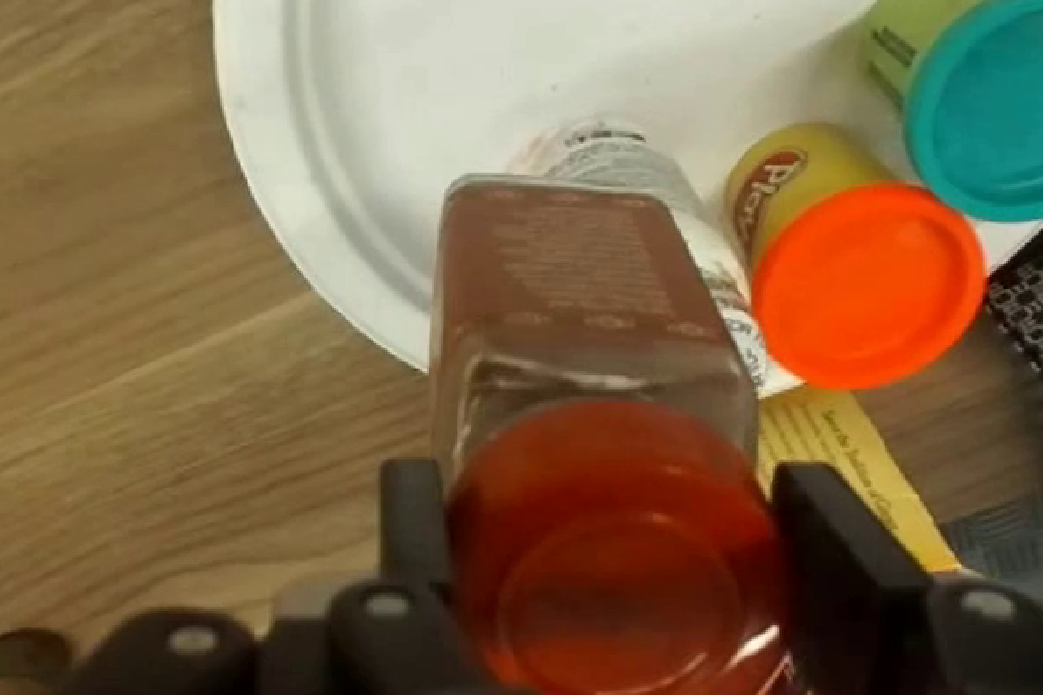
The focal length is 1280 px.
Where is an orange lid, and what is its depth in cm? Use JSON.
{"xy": [874, 265], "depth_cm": 28.9}
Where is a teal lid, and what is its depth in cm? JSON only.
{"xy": [1038, 90], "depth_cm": 26.9}
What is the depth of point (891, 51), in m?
0.290
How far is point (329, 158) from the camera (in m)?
0.305
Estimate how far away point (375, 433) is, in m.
0.374
